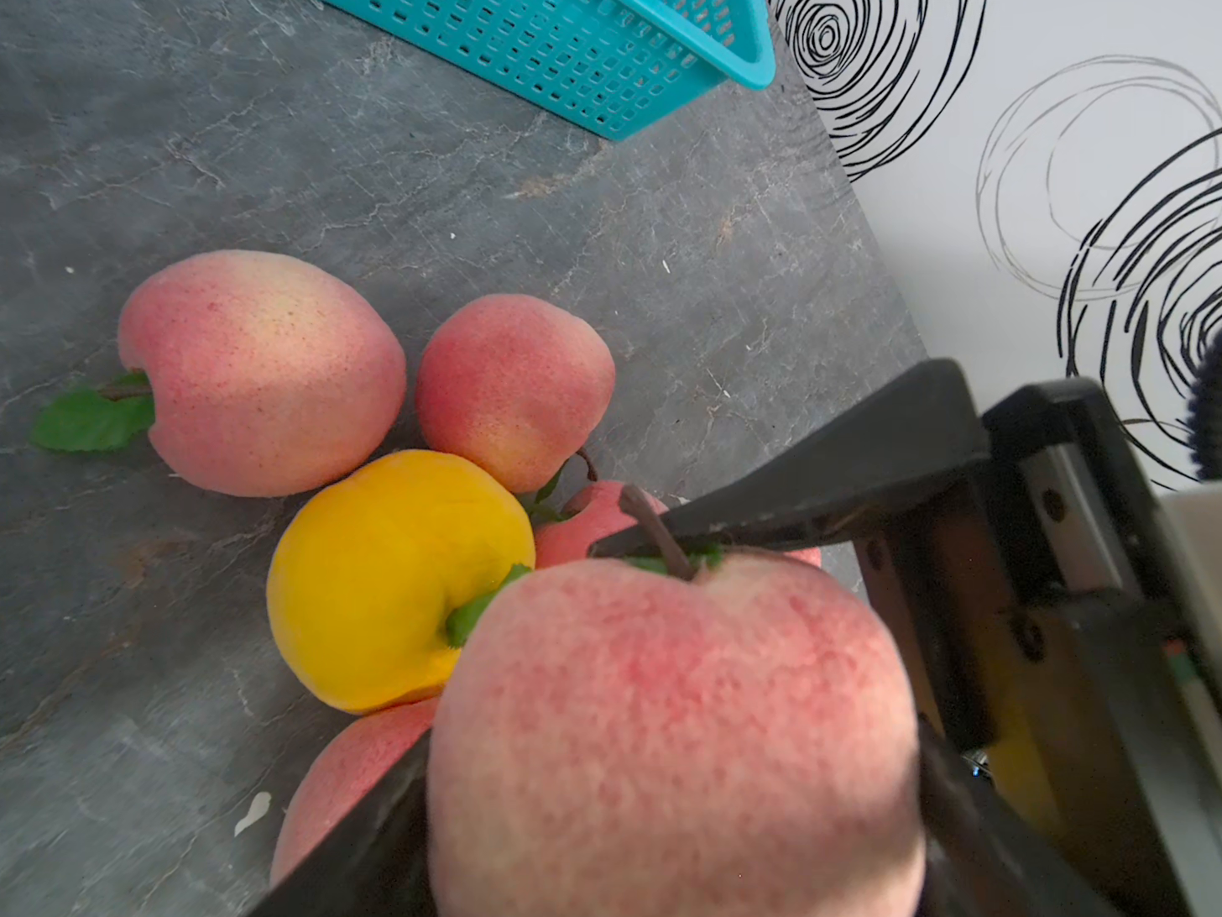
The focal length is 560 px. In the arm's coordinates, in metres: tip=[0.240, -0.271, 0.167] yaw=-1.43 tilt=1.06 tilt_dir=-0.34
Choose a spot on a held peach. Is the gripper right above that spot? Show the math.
Held peach: pixel (673, 741)
Where the gripper would land: (673, 749)
Gap right in the image ≈ -0.020 m
Gap up in the image ≈ 0.003 m
Image right, in the arm's axes = (cos(yaw), sin(yaw)) = (cos(-1.43), sin(-1.43)) = (0.140, -0.990)
Image up, in the arm's axes = (-sin(yaw), cos(yaw)) = (0.990, 0.140)
Move = gap right * image right + gap up * image up = -0.020 * (0.140, -0.990) + 0.003 * (0.990, 0.140) = (0.000, 0.020) m
Goal = tip + move = (0.240, -0.271) + (0.000, 0.020) = (0.240, -0.251) m
Distance to move = sqrt(0.000^2 + 0.020^2) = 0.02000 m
Lined up (within 0.02 m)? 0.02000 >= 0.02, so no
